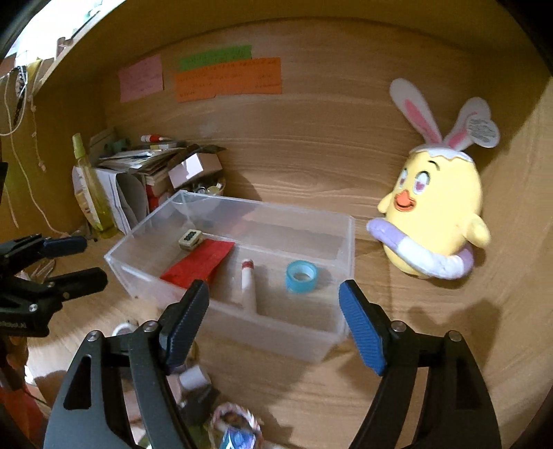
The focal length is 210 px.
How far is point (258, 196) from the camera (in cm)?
40.7
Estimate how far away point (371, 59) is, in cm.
21.3
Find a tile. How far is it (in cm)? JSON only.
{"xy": [190, 239], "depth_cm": 30.3}
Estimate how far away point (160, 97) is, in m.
0.33
